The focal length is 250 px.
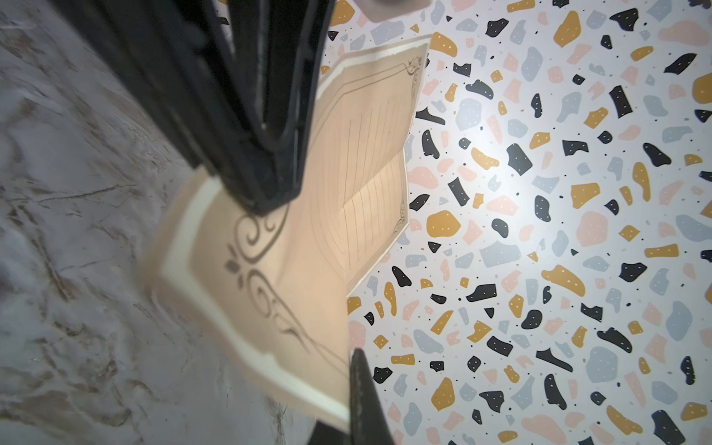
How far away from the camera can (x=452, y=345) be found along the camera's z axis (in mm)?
509

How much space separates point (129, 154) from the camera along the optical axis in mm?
301

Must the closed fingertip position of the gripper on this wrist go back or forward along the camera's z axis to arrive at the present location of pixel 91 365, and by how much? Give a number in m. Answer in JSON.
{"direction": "forward", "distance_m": 0.098}

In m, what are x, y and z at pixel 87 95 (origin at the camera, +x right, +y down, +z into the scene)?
(-0.299, -0.133, 0.285)

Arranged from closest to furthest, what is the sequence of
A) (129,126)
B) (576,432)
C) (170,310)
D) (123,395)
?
(123,395) → (170,310) → (129,126) → (576,432)

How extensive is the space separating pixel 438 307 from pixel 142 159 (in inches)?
21.40

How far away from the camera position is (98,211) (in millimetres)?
243

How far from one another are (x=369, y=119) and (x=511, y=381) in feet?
1.866

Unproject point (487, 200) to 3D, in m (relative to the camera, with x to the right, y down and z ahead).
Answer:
(0.277, -0.036, 0.505)

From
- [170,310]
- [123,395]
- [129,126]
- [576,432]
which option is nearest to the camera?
[123,395]

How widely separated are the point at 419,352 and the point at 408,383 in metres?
0.067

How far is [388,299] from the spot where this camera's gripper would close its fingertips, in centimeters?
46.7

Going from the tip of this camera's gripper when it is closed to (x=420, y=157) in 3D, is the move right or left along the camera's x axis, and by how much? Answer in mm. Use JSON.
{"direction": "right", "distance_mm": 151}

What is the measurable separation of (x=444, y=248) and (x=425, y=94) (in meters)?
0.310

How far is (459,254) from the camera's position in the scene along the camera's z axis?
20.20 inches

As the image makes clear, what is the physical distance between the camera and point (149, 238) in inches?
10.96

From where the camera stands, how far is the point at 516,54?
0.503 m

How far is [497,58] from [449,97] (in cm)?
11.4

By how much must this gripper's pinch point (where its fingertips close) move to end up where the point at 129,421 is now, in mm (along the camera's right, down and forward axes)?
(-174, 99, 104)

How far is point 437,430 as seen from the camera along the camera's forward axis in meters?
0.507

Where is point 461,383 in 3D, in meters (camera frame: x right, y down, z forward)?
(0.223, 0.308, 0.501)

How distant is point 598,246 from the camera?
0.463 m

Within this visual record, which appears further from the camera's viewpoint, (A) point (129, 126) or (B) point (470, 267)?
(B) point (470, 267)

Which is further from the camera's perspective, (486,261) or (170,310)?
(486,261)

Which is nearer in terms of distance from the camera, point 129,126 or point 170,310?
point 170,310

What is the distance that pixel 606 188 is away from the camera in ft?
1.524

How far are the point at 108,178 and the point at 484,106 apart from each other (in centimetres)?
61.1
